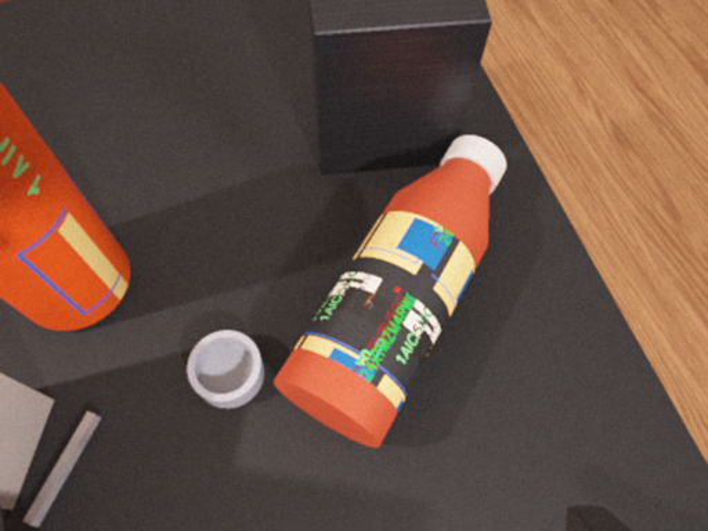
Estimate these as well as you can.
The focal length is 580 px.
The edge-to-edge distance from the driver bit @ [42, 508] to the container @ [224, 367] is 4.2 centimetres.
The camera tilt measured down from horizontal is 64°.
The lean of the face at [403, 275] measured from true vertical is 87°.
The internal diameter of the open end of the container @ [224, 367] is 2.6 centimetres.
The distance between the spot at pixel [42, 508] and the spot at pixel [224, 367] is 9.1 centimetres.
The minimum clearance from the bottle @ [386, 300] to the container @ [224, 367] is 1.1 centimetres.
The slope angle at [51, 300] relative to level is 90°.
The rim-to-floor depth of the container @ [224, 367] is 1.2 centimetres.
